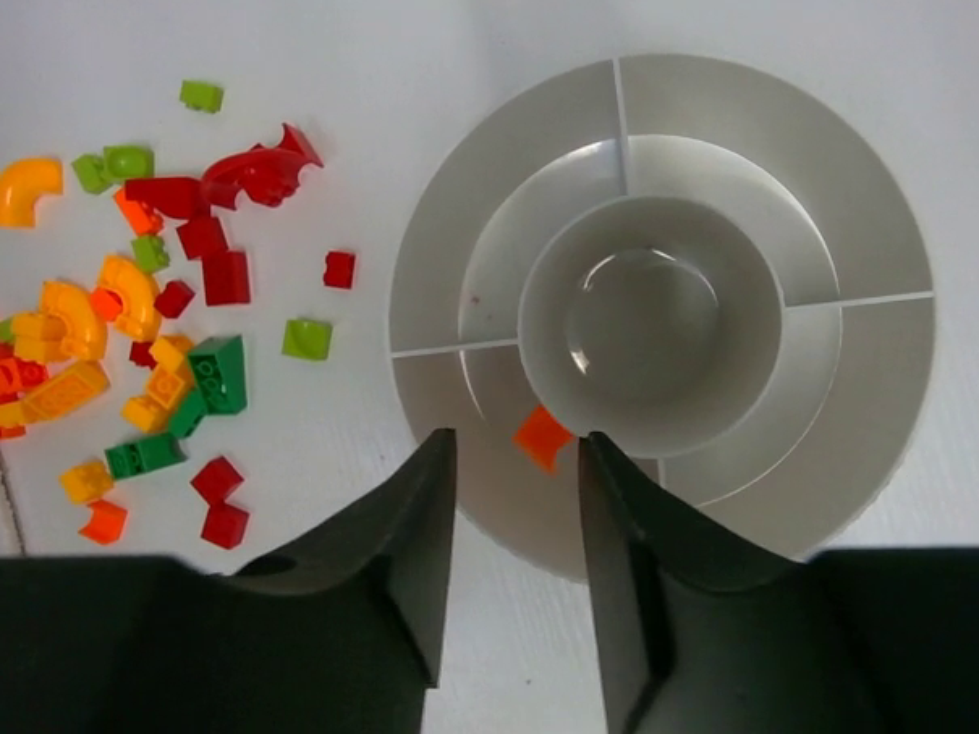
[request] Suppose the red lego brick at (x=224, y=269) is dragged straight away from the yellow arch at (x=34, y=177). Which way does it move in the camera's view, right or left? Return JSON.
[reply] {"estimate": "right"}
[request] If the photo is cropped starting at the lower edge, would the small green brick at (x=308, y=338) be removed before the yellow arch at (x=34, y=177)? Return JSON.
[reply] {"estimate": "yes"}
[request] Would turning the camera left swing it toward or away from the small green brick at (x=308, y=338)? Return JSON.
[reply] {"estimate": "toward"}
[request] Is pulling the red lego brick at (x=224, y=269) to the right in the photo a way to move it away from the yellow arch at (x=34, y=177)? Return JSON.
[reply] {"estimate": "yes"}
[request] After turning the picture upside down, would the yellow arch at (x=34, y=177) end up nearer the bottom edge than the small green brick at (x=308, y=338)? Return JSON.
[reply] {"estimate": "yes"}
